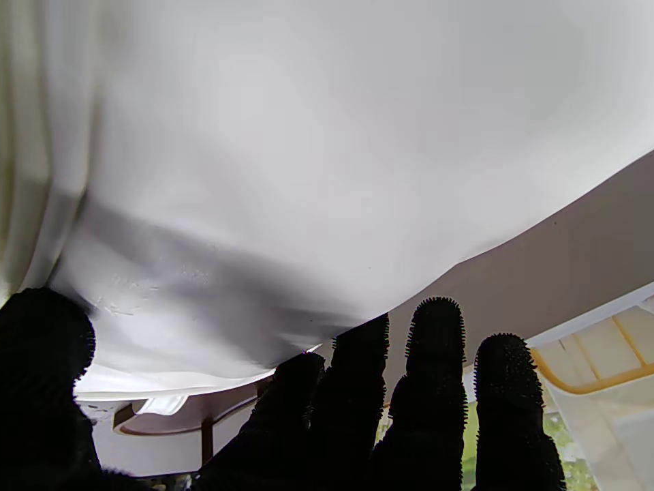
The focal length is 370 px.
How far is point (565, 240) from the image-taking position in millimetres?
278

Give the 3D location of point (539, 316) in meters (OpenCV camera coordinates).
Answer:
(0.236, 0.079, 0.415)

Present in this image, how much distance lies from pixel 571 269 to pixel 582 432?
29.5 cm

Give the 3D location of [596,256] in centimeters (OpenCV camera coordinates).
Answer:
(22.3, 0.9, 31.3)

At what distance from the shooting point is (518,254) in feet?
0.938

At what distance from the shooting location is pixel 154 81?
77 mm

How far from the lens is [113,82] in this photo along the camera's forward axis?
0.077 m

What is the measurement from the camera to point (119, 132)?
0.081 m

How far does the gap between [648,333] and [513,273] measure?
287 millimetres

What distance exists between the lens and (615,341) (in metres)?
0.477

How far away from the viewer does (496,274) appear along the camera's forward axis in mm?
308

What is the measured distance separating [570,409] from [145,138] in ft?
1.975

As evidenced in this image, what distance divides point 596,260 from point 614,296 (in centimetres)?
12.4

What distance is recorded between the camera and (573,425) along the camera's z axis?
488 mm

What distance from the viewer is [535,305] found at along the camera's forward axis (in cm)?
38.9

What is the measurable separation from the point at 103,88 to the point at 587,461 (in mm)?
628

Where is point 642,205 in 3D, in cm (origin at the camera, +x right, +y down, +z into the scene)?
(21.3, -2.7, 25.6)
